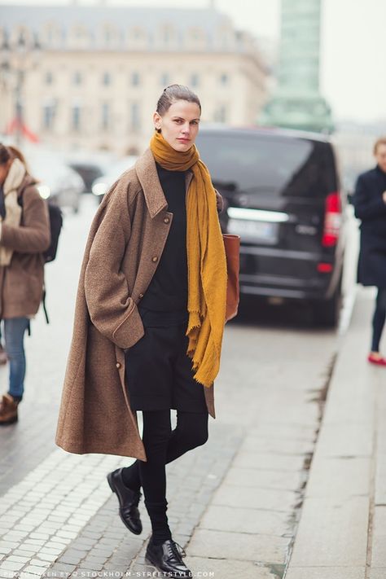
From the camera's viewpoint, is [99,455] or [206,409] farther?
[99,455]

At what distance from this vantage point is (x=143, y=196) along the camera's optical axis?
674 centimetres

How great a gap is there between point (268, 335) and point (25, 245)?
7.80m

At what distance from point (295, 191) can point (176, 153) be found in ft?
36.9

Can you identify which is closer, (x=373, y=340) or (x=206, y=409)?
(x=206, y=409)

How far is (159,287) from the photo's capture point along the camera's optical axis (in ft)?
22.1

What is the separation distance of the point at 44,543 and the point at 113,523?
62 centimetres

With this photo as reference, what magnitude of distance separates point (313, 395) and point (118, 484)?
5.83m

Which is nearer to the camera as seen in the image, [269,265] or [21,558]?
[21,558]

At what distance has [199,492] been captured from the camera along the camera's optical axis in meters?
9.00

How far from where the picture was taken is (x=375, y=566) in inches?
274

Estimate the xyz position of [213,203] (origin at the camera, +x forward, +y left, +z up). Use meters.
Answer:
(6.84, -0.07, 0.30)

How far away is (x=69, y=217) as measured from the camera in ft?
170

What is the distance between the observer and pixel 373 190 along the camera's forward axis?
1437 cm

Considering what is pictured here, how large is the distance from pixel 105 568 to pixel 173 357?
0.85 metres

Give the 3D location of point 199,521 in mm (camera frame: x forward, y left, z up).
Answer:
(8235, -26, -993)

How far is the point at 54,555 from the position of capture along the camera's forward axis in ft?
23.8

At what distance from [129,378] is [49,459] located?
2.97 m

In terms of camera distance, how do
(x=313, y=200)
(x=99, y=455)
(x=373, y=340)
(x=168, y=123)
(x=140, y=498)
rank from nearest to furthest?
1. (x=168, y=123)
2. (x=140, y=498)
3. (x=99, y=455)
4. (x=373, y=340)
5. (x=313, y=200)

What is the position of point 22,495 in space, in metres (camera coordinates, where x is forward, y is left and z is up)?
(8.57, 0.76, -0.92)

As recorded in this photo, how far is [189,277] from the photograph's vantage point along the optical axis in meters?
6.76

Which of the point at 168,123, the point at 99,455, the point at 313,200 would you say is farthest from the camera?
the point at 313,200

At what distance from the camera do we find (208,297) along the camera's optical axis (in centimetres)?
672
